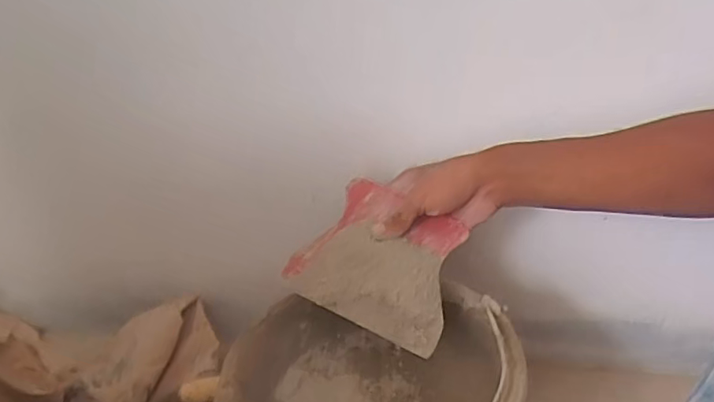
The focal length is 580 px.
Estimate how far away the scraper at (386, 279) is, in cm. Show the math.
Endpoints: (287, 262), (441, 338)
Actual span: about 16.9 cm
Span in the image = sqrt((441 - 287)^2 + (338 - 262)^2) = 172 px
Distance from the camera = focal length * actual span / span in the image = 580 * 16.9 / 172 = 57.0 cm
